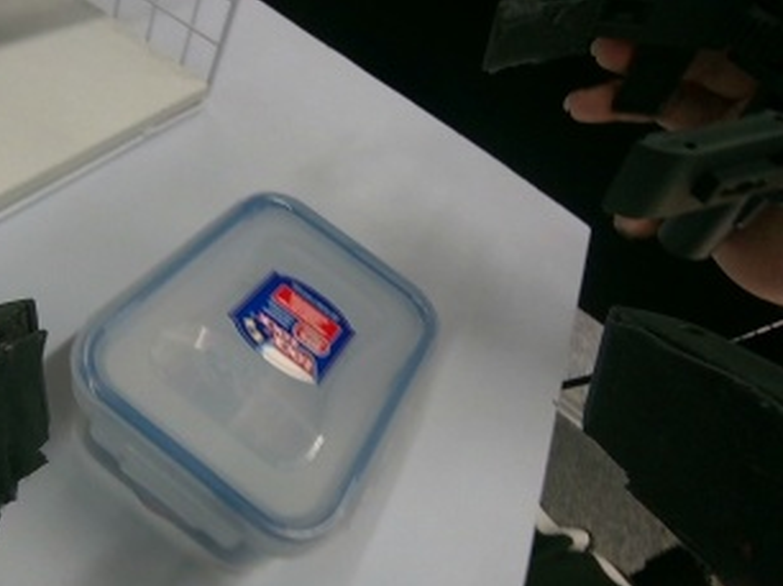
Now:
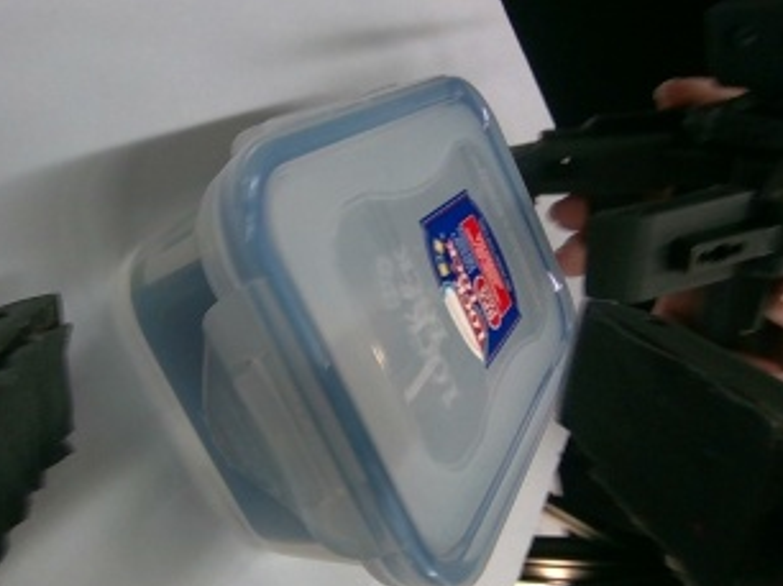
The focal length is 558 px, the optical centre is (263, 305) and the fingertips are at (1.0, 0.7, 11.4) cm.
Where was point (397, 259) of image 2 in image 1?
[212, 349]
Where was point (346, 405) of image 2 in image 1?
[183, 453]
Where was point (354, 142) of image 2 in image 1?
[161, 293]
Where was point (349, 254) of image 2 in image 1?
[170, 365]
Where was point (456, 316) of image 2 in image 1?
[277, 362]
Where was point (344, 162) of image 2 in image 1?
[155, 311]
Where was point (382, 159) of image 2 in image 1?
[187, 292]
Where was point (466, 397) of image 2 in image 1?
[300, 412]
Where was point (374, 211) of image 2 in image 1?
[186, 329]
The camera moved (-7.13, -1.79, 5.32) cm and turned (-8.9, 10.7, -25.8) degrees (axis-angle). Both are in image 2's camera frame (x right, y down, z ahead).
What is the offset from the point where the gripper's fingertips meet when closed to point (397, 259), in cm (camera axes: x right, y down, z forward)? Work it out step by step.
Same point in image 1: (212, 349)
Lens distortion: small
With the camera's turn undone = (212, 349) rotated by (8.9, -10.7, 25.8) degrees = (112, 213)
Disparity in x = 112 - 397 = -285 px
Pixels from centre = 112 - 263 = -151 px
Depth = (focal length · move right - pixels from centre · move ahead) / disparity = (558 · (-7.13) - (-151) · 5.32) / (-285) = (-3978.54 - (-803.32)) / (-285) = -3175.22 / (-285) = 11.1 cm
Right of the camera = (x - centre x) · depth / focal length = (397 - 263) · 11.1 / 558 = 2.7 cm
Down from the camera = (y - centre y) · depth / focal length = (259 - 305) · 11.1 / 558 = -0.9 cm
Offset = (right, down, depth) - fingertips = (2.7, -0.9, 11.1) - (1.0, 0.7, 11.4) = (1.7, -1.6, -0.3) cm
Is that point where the fingertips would close? maybe
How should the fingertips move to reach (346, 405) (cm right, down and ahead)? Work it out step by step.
Same point in image 1: (183, 453)
Lens distortion: small
With the camera's turn undone = (183, 453) rotated by (8.9, -10.7, 25.8) degrees = (39, 297)
Disparity in x = 39 - 346 = -307 px
Pixels from centre = 39 - 263 = -224 px
Depth = (focal length · move right - pixels from centre · move ahead) / disparity = (558 · (-7.13) - (-224) · 5.32) / (-307) = (-3978.54 - (-1191.68)) / (-307) = -2786.86 / (-307) = 9.1 cm
Right of the camera = (x - centre x) · depth / focal length = (346 - 263) · 9.1 / 558 = 1.4 cm
Down from the camera = (y - centre y) · depth / focal length = (405 - 305) · 9.1 / 558 = 1.6 cm
Offset = (right, down, depth) - fingertips = (1.4, 1.6, 9.1) - (1.0, 0.7, 11.4) = (0.4, 0.9, -2.3) cm
Is that point where the fingertips would close? yes
